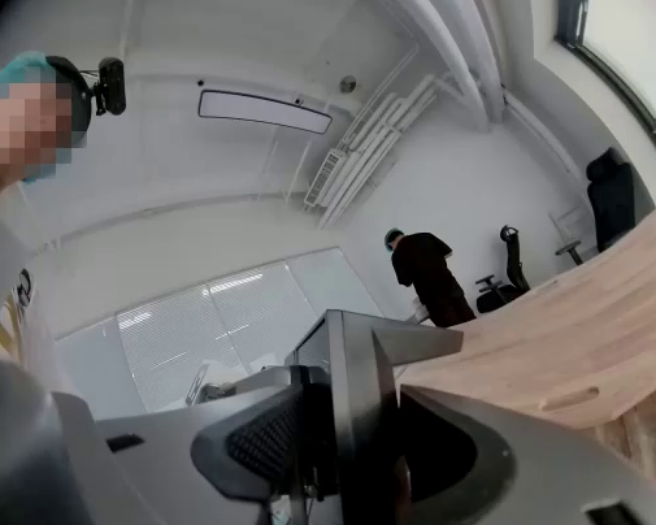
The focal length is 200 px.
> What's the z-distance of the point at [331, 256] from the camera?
3.33 m
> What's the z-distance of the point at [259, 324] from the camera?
2.19 m
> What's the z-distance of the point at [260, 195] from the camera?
3.08 m
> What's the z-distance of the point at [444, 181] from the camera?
2.25 m
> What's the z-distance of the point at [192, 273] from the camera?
2.16 m
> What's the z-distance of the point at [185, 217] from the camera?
2.45 m
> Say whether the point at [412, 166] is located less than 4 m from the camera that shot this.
yes
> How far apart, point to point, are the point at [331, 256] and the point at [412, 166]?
1.86 m
